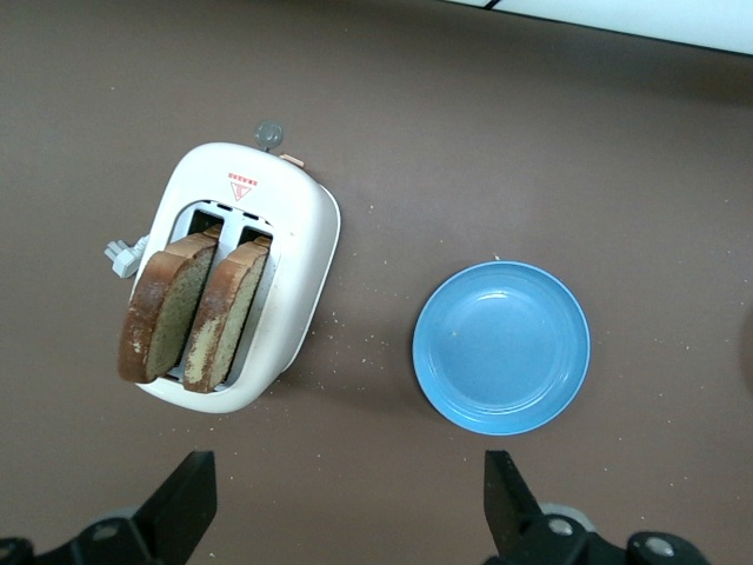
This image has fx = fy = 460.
With pixel x increasing to the right, is the image centre's x minus the blue plate seen at (500, 338)'s x-coordinate negative or positive? negative
To move the bread slice seen at (231, 288) closer to the middle of the picture, which way would it have to go, right or left? right
